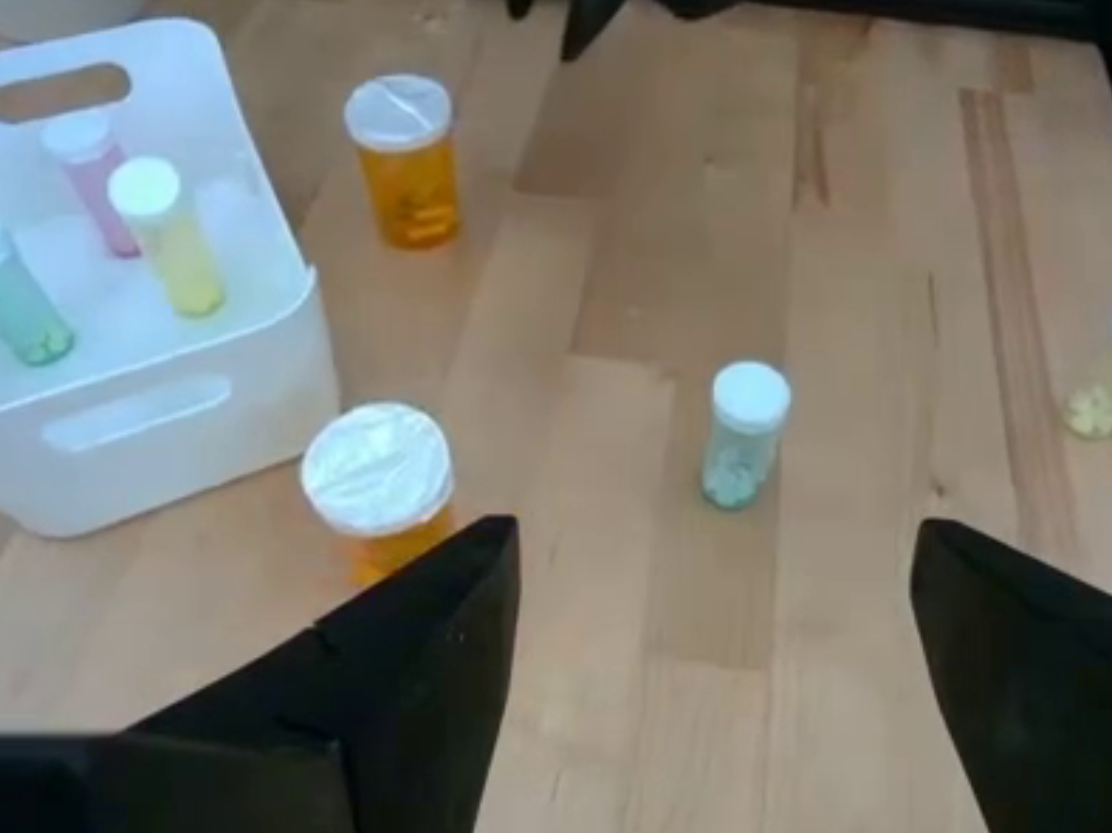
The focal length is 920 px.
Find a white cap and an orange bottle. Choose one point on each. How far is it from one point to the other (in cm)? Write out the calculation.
White cap: pixel (376, 472), depth ≈ 28.2 cm
Orange bottle: pixel (402, 105), depth ≈ 39.1 cm
Offset across the image ≈ 15.2 cm
Depth offset = 39.1 - 28.2 = 10.9 cm
Straight-line distance = sqrt(offset across the image^2 + depth offset^2) = sqrt(15.2^2 + 10.9^2) = 18.7 cm
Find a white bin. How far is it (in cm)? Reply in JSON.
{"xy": [182, 402], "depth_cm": 30.5}
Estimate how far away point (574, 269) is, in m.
0.432
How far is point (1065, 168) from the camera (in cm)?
49.7
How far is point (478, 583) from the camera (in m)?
0.089
